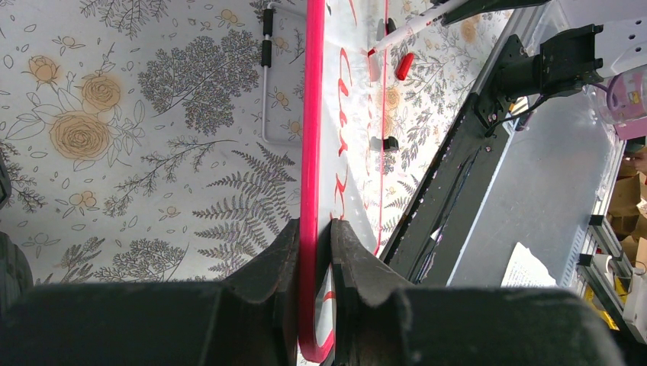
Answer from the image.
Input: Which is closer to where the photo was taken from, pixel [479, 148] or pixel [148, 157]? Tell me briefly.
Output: Going with pixel [148, 157].
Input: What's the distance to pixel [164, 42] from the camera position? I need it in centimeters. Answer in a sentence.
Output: It's roughly 29.8 cm from the lens.
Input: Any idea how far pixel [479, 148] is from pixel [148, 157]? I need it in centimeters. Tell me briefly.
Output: 49.3 cm or so.
